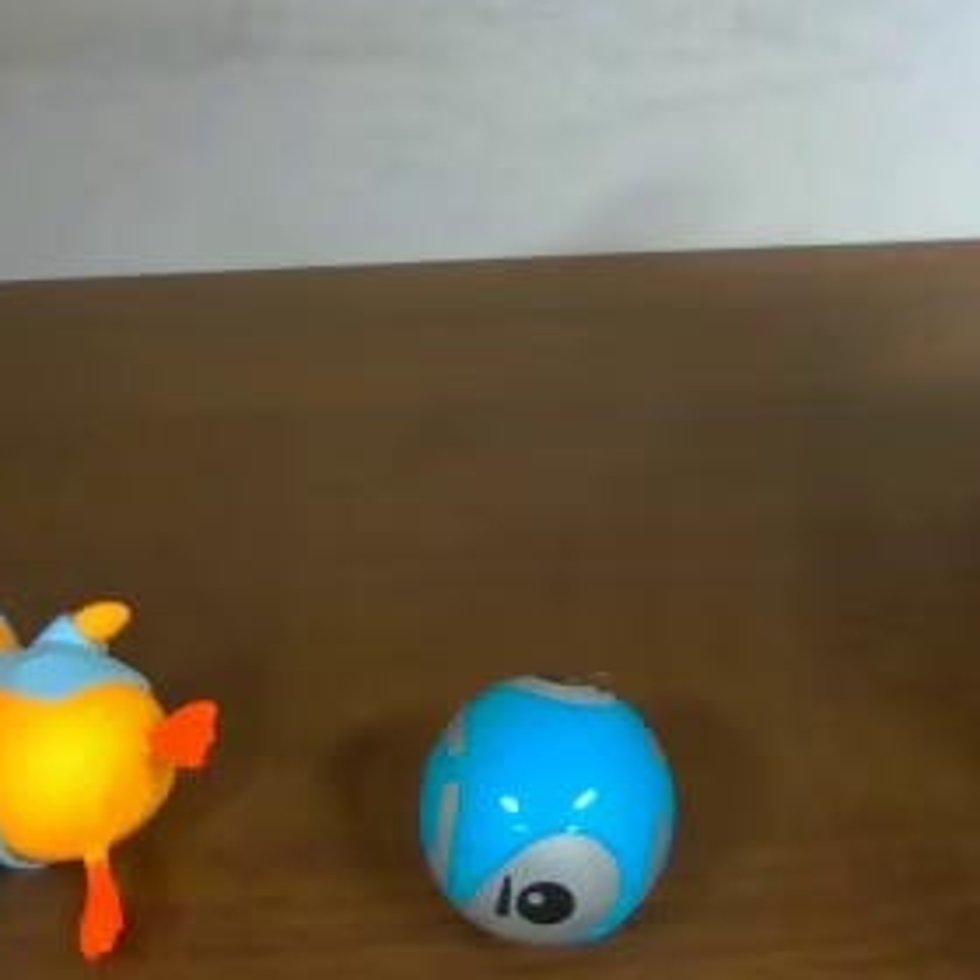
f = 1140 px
If the orange toy and the ball traded places in a tray, with the ball moving to where the orange toy is, which way in the image would the ball move, left or right?
[A] left
[B] right
A

Seen from the camera, does reaching the orange toy from its right put the hand between the ball and the orange toy?
[A] no
[B] yes
B

